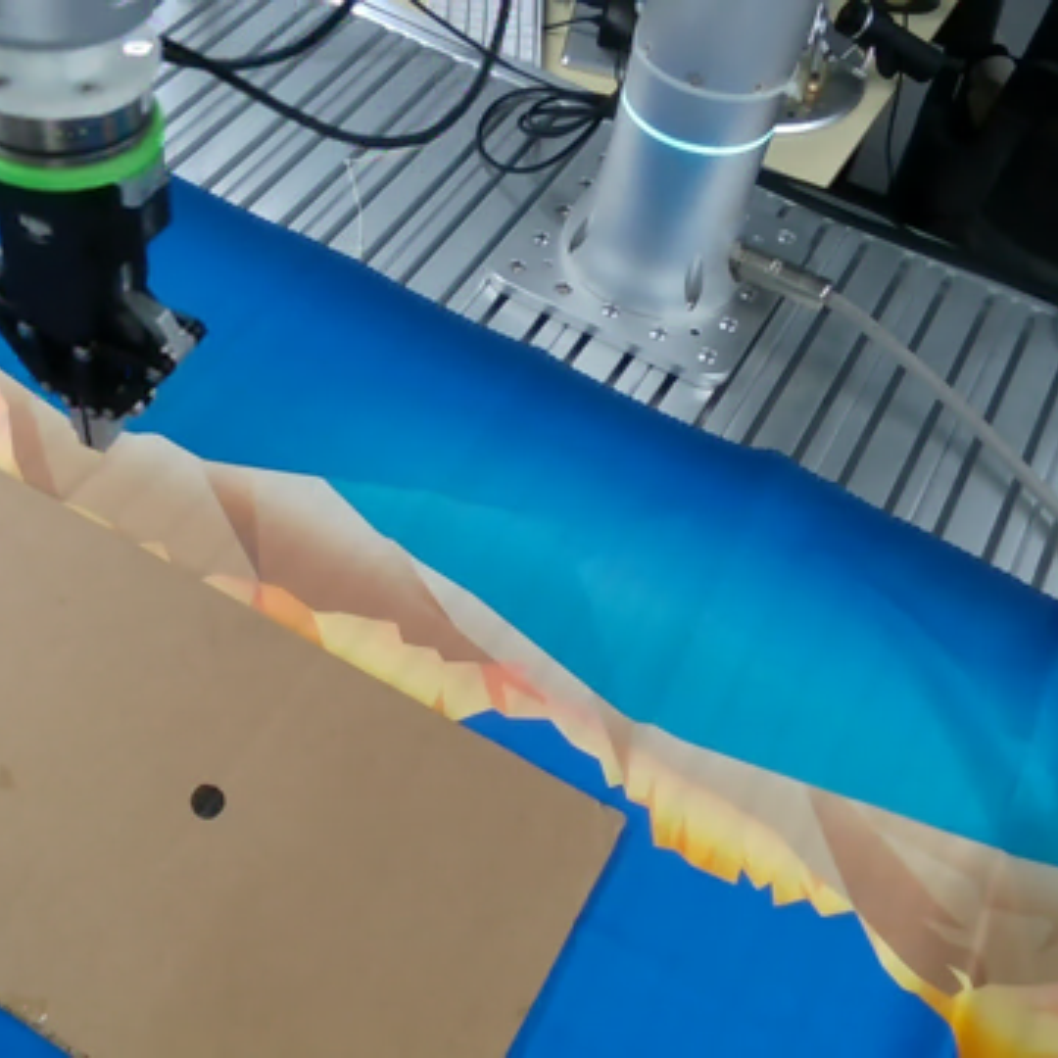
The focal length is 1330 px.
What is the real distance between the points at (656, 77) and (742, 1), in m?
0.091
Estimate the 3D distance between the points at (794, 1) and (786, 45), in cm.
3.6
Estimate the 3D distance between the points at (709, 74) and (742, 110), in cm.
4.0
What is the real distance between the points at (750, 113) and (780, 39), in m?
0.061
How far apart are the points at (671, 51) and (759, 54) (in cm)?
6.3
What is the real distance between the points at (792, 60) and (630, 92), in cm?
12.7
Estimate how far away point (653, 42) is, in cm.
98.4
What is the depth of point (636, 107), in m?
1.030
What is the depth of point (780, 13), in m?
0.929
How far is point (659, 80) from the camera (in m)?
0.993
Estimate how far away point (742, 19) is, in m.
0.931
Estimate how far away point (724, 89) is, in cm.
97.4
